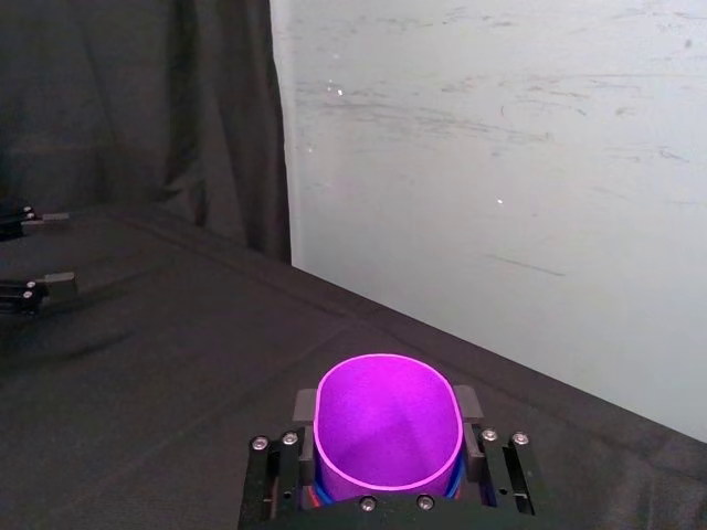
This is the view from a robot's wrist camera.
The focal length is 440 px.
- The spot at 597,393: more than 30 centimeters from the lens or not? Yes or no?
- Yes
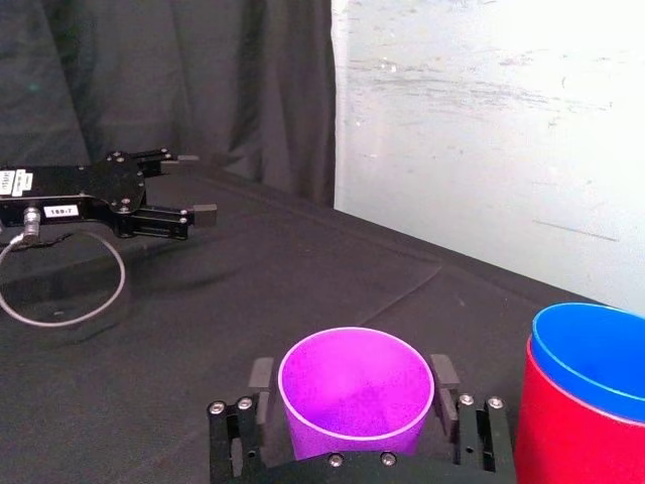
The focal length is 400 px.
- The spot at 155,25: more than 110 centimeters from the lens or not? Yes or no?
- No
